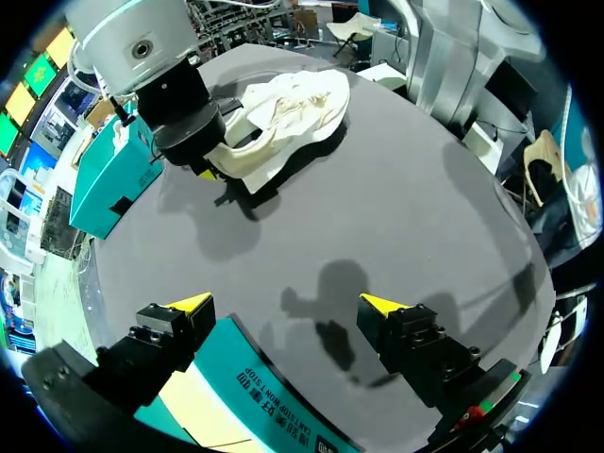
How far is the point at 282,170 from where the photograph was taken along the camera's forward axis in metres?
0.36

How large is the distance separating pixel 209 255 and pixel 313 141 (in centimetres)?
26.5

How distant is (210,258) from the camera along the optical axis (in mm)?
325

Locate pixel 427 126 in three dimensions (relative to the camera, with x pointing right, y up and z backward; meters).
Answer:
(0.311, 0.234, -0.354)

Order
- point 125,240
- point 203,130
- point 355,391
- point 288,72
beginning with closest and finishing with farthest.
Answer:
point 203,130 → point 355,391 → point 125,240 → point 288,72

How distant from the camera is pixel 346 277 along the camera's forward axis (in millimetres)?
283

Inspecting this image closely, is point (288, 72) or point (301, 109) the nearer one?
point (301, 109)

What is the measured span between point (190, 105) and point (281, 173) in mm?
225

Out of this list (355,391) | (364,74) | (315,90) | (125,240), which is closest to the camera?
(355,391)

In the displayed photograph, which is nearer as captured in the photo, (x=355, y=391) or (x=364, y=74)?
(x=355, y=391)

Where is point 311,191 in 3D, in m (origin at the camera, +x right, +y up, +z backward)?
(0.028, 0.060, -0.339)

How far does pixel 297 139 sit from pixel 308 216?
0.408 feet

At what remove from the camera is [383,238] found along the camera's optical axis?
0.964 ft

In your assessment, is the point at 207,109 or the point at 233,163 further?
the point at 233,163

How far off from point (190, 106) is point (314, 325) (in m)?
0.32

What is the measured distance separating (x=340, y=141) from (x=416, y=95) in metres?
0.62

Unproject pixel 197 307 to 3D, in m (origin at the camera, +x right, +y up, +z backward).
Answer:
(-0.047, -0.039, -0.083)

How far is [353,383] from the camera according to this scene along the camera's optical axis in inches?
8.83

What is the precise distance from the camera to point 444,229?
27.9 cm

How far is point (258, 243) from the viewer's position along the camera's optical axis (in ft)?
1.06

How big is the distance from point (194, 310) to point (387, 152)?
39.4 centimetres

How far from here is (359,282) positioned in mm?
278

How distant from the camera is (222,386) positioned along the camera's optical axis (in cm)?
14.2
